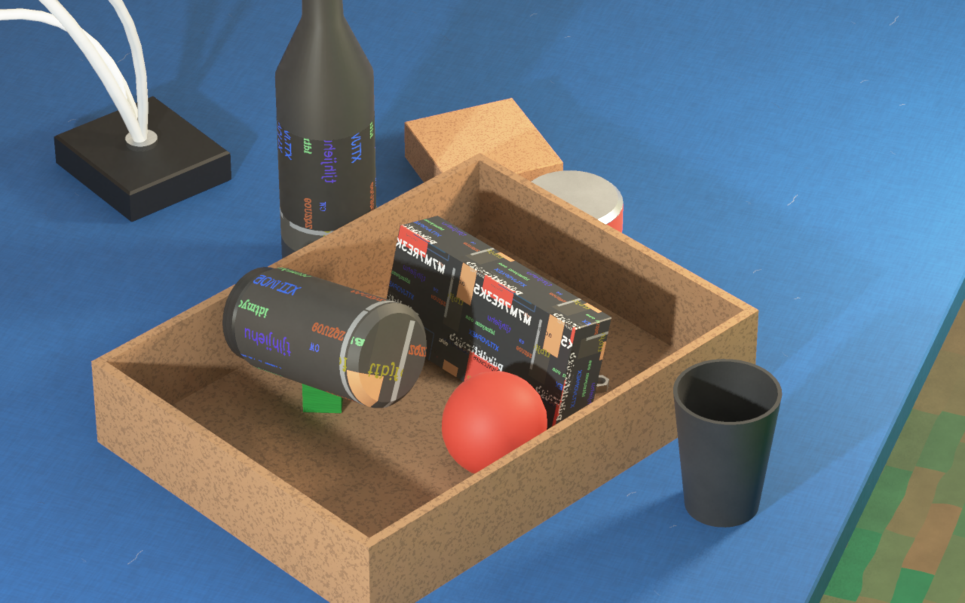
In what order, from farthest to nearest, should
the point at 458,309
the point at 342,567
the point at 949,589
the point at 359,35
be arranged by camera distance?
1. the point at 949,589
2. the point at 359,35
3. the point at 458,309
4. the point at 342,567

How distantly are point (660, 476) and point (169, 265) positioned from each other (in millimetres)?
468

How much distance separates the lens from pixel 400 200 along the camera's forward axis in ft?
9.193

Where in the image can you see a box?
(497, 316)

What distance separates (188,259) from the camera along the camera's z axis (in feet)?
9.406

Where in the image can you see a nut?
(602,384)

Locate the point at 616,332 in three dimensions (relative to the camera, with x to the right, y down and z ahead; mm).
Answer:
(104, 24, 2782)

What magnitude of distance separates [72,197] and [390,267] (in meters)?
0.293

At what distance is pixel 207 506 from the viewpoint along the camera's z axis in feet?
8.511

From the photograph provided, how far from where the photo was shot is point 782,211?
2.924 metres

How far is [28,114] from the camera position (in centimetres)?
304.2

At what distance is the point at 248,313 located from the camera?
2.652 metres

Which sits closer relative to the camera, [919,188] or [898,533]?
[919,188]

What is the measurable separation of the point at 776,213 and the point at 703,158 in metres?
0.099

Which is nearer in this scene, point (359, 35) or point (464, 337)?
point (464, 337)

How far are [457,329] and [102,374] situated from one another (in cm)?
27.5

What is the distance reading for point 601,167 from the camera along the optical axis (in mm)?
2976

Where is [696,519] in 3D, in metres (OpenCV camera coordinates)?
(0.156, 0.159, 2.599)

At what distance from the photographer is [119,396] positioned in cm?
262.2
